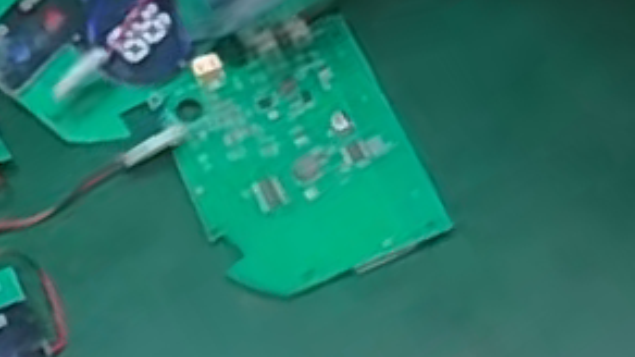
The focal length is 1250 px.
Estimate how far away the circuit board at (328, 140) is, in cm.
38.1
